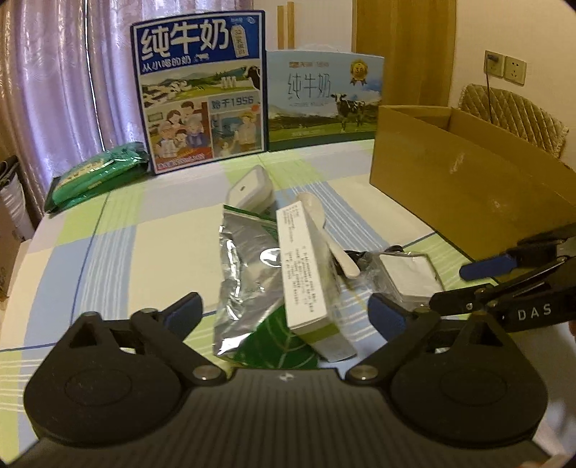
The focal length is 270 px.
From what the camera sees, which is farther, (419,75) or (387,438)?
(419,75)

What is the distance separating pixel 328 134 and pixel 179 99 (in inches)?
12.11

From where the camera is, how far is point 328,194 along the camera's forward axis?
38.9cm

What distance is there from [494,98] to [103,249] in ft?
3.55

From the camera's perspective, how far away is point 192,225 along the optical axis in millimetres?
330

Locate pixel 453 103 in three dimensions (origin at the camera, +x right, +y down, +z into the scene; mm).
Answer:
(647, -489, 811)

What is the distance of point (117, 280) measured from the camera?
0.823 feet

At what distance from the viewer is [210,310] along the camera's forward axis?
0.23m

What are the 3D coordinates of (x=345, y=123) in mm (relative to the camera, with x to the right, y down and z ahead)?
(127, -229, 537)

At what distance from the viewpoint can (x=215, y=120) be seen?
17.08 inches

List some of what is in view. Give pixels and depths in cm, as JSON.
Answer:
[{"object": "flat green packet", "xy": [97, 173], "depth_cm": 37.6}, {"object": "large open brown cardboard box", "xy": [464, 187], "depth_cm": 25.5}, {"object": "cow", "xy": [346, 108], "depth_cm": 51.7}, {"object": "small white lidded case", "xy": [250, 189], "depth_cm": 30.7}]

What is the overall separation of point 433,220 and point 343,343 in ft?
0.75

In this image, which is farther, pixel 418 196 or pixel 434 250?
pixel 418 196

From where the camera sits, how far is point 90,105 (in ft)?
3.06

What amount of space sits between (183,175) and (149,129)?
0.10 m

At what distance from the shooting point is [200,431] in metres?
0.04

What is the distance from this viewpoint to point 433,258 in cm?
28.1
